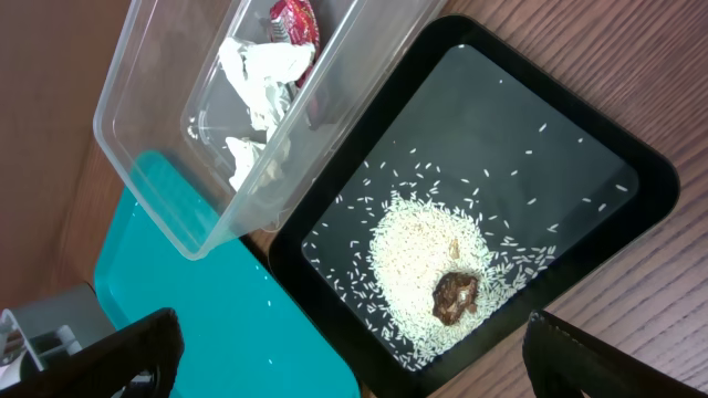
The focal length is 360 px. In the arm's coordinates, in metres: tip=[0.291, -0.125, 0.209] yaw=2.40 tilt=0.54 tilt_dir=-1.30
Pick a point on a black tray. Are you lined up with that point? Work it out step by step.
Black tray: at (615, 160)
Going straight down, the gripper lands at: (476, 206)
Offset right in the picture ≈ 0.088 m
Offset up in the picture ≈ 0.039 m
Picture right, in the arm's axes = (cos(yaw), sin(yaw)) = (cos(2.40), sin(2.40)) = (-0.737, 0.675)
Picture up, in the arm's axes = (-sin(yaw), cos(yaw)) = (-0.675, -0.737)
Move = offset right × picture right + offset up × picture up = 0.088 × (-0.737, 0.675) + 0.039 × (-0.675, -0.737) = (-0.091, 0.031) m
Target = tip + move = (0.291, -0.125) + (-0.091, 0.031) = (0.200, -0.094) m
Length of the move = √((-0.091)² + 0.031²) = 0.096 m
Lined up (within 0.02 m)? 0.096 ≥ 0.02, so no
